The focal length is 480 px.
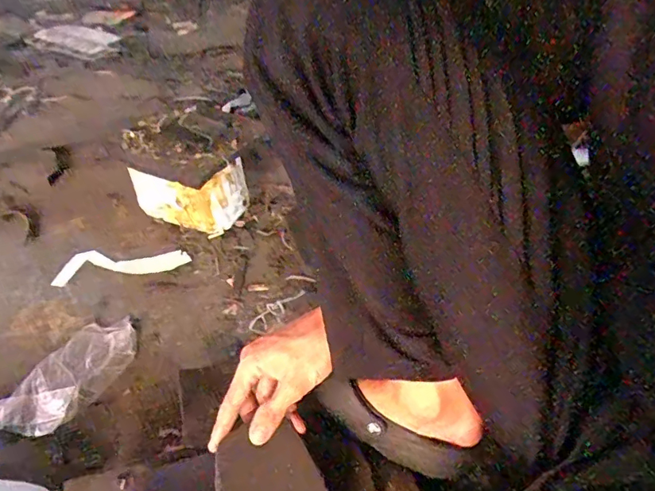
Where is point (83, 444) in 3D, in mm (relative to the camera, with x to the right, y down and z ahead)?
(-271, 221, 522)

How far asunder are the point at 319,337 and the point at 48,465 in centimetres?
33.4

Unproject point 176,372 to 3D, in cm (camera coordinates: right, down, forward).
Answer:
(-19.5, 16.3, 61.3)

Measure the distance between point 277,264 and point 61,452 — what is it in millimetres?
386

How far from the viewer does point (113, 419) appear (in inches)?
21.42

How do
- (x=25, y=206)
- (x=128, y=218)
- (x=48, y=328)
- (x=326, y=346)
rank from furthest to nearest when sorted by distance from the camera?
(x=128, y=218)
(x=25, y=206)
(x=48, y=328)
(x=326, y=346)

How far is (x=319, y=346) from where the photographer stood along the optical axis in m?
0.447

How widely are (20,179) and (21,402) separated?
31.7cm

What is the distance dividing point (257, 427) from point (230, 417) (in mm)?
30

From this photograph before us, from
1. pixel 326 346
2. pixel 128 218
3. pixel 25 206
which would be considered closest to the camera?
pixel 326 346

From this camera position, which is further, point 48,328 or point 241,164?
point 241,164

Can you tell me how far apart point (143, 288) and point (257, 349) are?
1.077ft

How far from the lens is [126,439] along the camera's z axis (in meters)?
0.524

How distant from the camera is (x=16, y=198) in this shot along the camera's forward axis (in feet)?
2.305

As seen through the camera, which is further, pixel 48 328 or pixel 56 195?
pixel 56 195

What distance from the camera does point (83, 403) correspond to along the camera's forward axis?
55.8cm

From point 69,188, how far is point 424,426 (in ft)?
2.076

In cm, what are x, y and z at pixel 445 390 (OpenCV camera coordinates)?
(10.9, 13.5, 45.4)

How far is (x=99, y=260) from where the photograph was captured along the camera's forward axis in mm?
747

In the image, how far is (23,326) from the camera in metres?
0.640

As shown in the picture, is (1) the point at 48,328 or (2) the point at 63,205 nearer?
(1) the point at 48,328

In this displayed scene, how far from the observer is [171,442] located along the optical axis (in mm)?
515

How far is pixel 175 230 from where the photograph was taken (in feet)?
2.665
